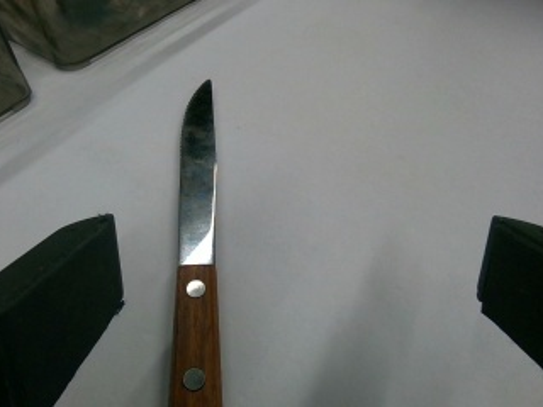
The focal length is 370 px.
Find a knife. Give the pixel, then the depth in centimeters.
(195, 255), 13.2 cm

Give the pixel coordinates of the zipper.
No zipper in view, so I can't say.

